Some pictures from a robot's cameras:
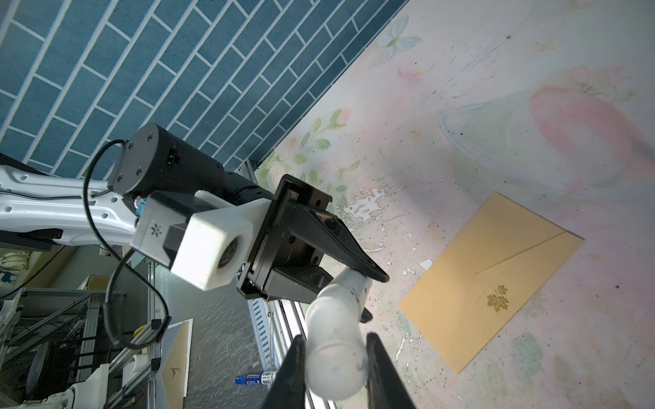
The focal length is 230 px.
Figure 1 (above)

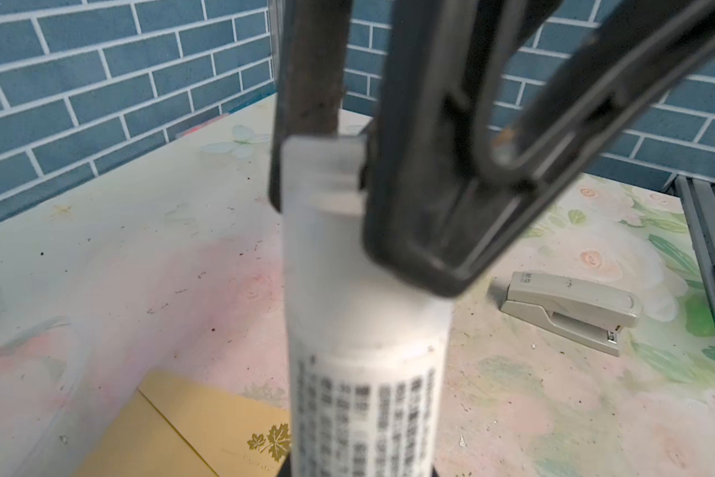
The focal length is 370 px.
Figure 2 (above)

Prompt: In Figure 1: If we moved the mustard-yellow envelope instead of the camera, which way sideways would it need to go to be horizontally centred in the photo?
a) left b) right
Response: a) left

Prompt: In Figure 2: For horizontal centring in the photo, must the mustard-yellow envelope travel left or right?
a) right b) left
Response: a) right

